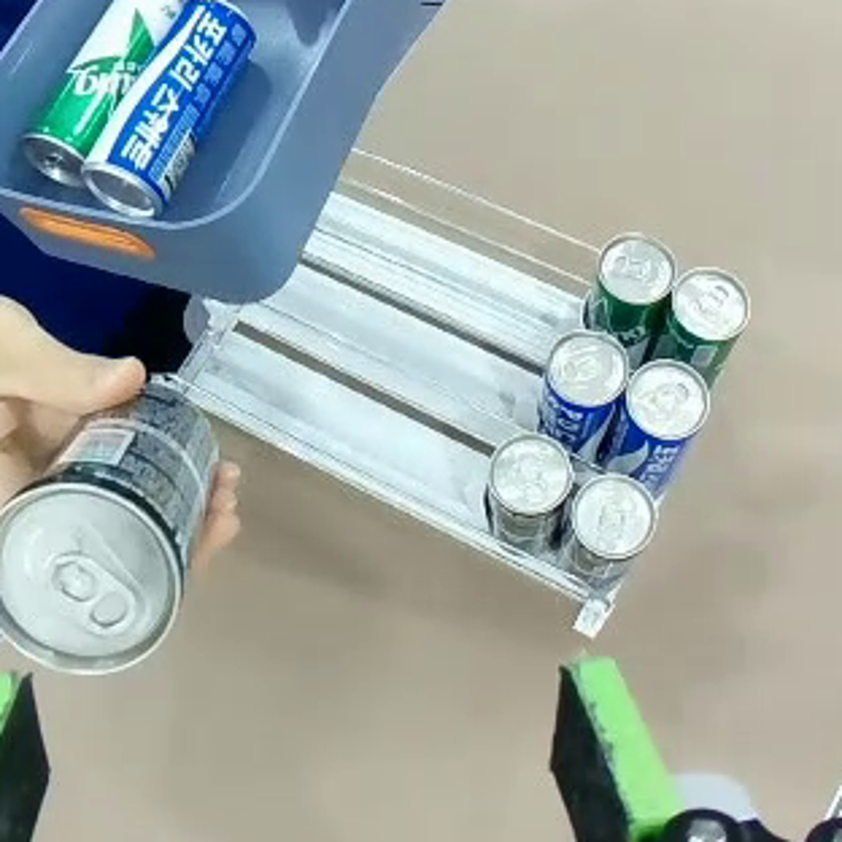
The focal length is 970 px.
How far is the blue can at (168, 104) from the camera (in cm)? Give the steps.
Actual size ≈ 4.9 cm
Edge pixels: (133, 85), (206, 126)
Size in the image = √((206 - 133)² + (126 - 85)²) = 84 px
Depth = focal length · actual size / size in the image = 970 · 4.9 / 84 = 56.6 cm
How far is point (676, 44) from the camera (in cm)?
82.5
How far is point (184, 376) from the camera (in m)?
0.768
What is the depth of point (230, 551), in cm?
71.5
